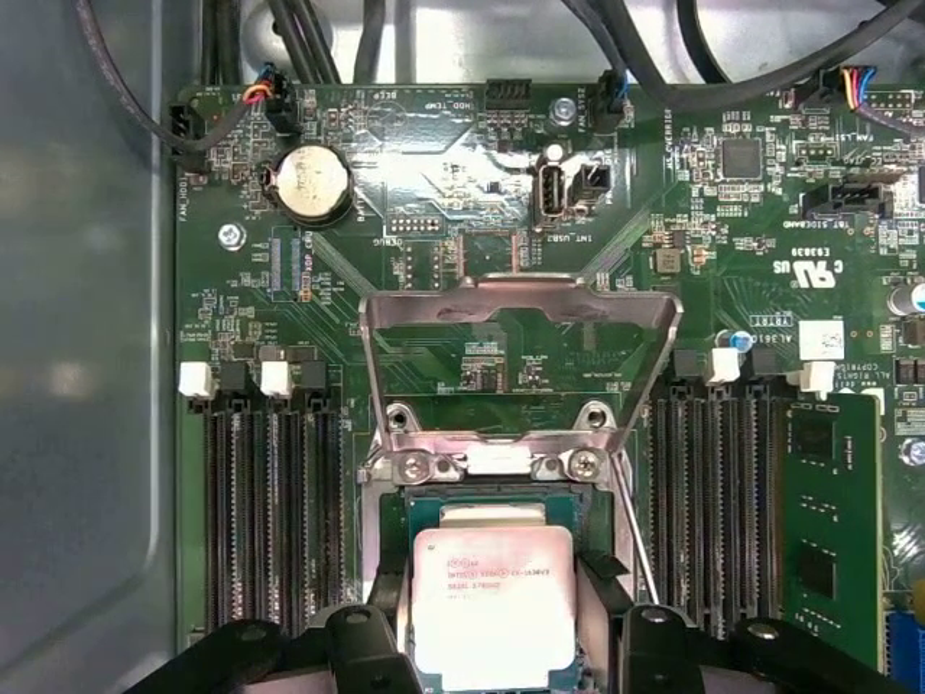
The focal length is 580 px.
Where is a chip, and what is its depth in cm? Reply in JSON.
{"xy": [740, 152], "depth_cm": 16.5}
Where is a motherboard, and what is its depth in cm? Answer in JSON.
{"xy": [506, 260], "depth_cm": 16.3}
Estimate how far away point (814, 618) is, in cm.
14.5
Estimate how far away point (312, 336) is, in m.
0.162
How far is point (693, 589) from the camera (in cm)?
16.0
